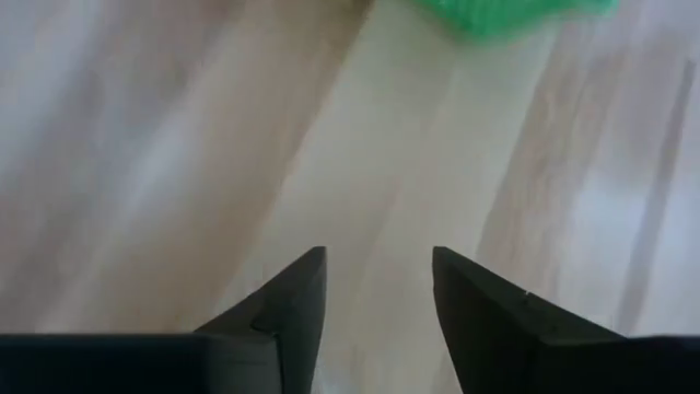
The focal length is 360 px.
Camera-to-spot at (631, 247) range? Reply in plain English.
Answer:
The range from the camera to the spot at (631, 247) is 18.8 cm.
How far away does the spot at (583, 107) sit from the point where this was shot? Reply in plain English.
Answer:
The spot at (583, 107) appears at a camera distance of 18.7 cm.
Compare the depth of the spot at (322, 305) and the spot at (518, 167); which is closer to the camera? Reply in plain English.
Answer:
Between the spot at (322, 305) and the spot at (518, 167), the one more in the foreground is the spot at (322, 305).
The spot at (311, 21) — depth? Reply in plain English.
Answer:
The depth of the spot at (311, 21) is 14.4 cm.
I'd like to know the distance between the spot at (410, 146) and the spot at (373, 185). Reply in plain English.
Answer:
Between the spot at (410, 146) and the spot at (373, 185), the distance is 2.5 cm.
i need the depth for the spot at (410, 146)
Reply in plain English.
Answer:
The spot at (410, 146) sits 15.3 cm from the camera.
